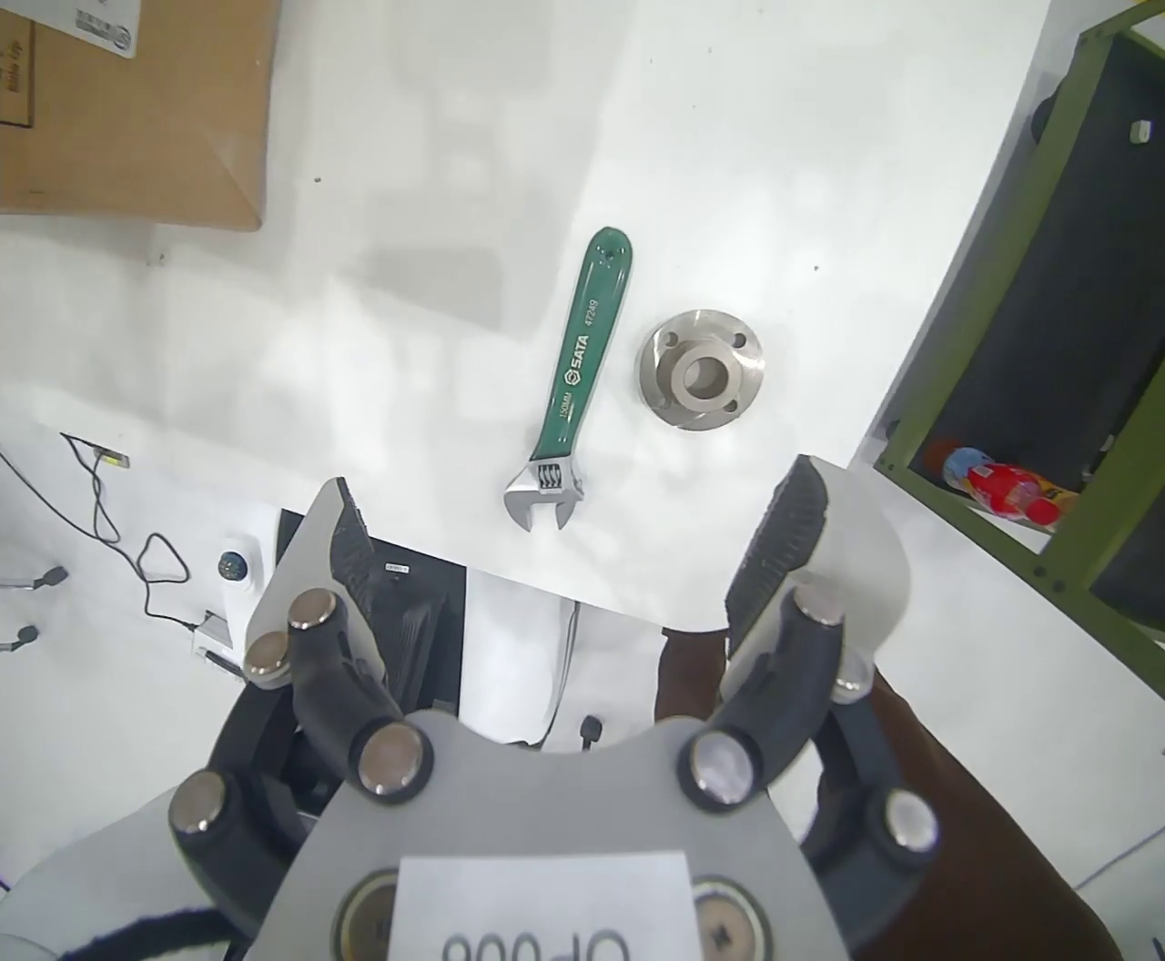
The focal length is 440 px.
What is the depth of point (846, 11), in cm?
14.9
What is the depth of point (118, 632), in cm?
129.4
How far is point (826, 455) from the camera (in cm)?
21.1
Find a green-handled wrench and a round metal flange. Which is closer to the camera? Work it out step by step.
Green-handled wrench: pixel (548, 479), depth ≈ 23.3 cm
Round metal flange: pixel (702, 369), depth ≈ 19.0 cm
Comparison: 19.0 < 23.3
Closer to the camera: round metal flange
